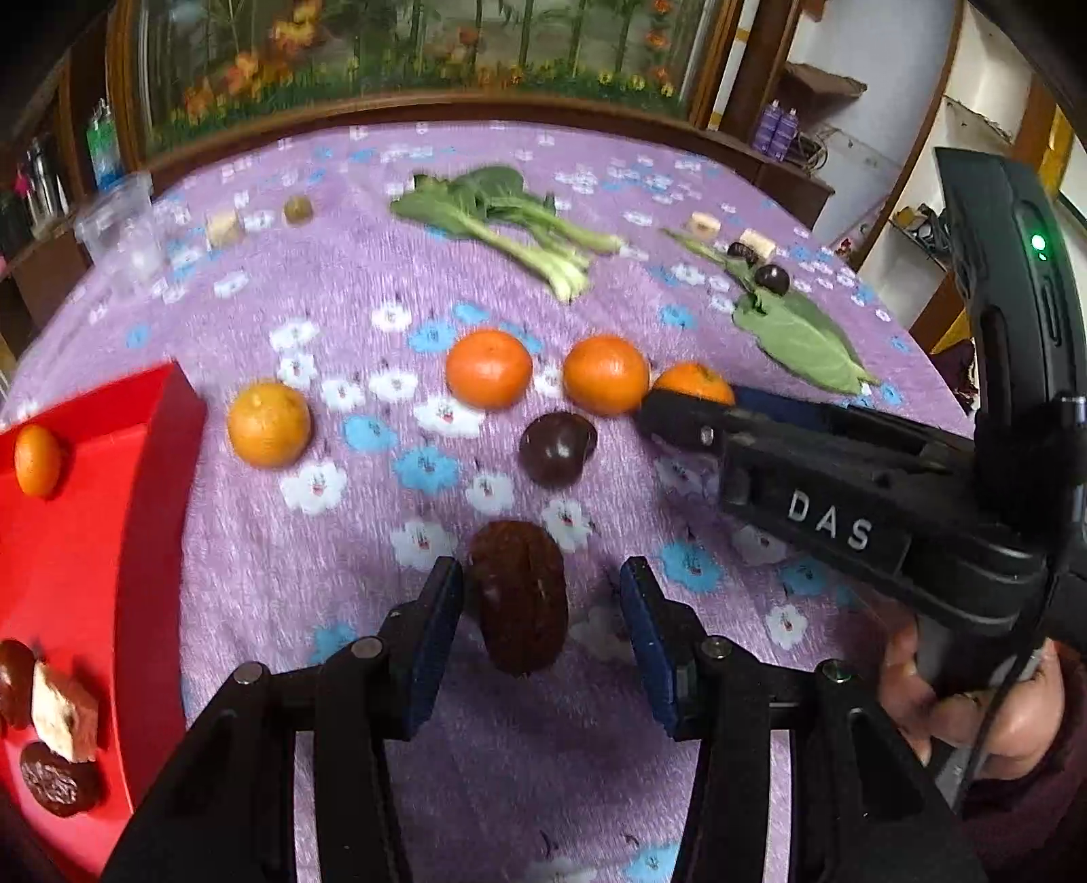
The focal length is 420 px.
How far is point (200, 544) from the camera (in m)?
0.111
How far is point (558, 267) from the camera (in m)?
0.213
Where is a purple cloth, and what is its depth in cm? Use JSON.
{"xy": [552, 773], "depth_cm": 9.4}
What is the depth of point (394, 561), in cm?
12.5
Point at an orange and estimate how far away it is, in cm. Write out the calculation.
Location: (605, 375)
Endpoints: (563, 375), (649, 375)
Size in the image = 649 - 563 = 86 px
Physical size ~ 3.3 cm
Distance from the camera = focal length * physical size / size in the image = 420 * 3.3 / 86 = 16.1 cm
